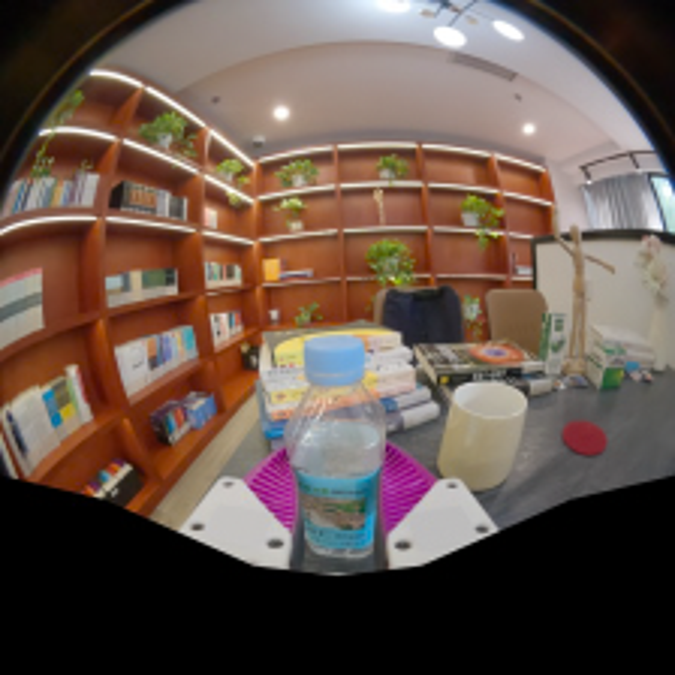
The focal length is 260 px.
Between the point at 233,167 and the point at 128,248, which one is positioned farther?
the point at 233,167

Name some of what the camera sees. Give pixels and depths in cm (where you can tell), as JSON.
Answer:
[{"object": "cream cup", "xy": [483, 432], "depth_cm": 18.2}, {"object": "grey table", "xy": [619, 483]}, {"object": "clear water bottle", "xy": [339, 453]}]

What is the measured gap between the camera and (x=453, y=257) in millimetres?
2289

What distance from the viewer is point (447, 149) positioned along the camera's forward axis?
188.1 cm

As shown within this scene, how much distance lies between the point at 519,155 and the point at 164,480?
4053 mm

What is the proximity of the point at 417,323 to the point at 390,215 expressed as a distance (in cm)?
167.8

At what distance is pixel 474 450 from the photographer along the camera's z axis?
18.8cm

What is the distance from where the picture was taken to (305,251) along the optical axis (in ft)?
8.048

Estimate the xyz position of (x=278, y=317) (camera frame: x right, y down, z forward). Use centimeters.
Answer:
(-61.9, -18.6, 264.8)

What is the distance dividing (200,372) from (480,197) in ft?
9.762

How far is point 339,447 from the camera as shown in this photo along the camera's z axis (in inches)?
3.87

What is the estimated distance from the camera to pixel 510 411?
0.218 m

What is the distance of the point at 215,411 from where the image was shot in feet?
5.681

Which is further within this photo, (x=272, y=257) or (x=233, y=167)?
(x=272, y=257)

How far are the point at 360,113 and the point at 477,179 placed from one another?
1346mm

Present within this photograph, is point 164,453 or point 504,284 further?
point 504,284

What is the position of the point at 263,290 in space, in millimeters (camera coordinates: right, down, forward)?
(-747, -448, 2511)

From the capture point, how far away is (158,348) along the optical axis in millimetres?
1235
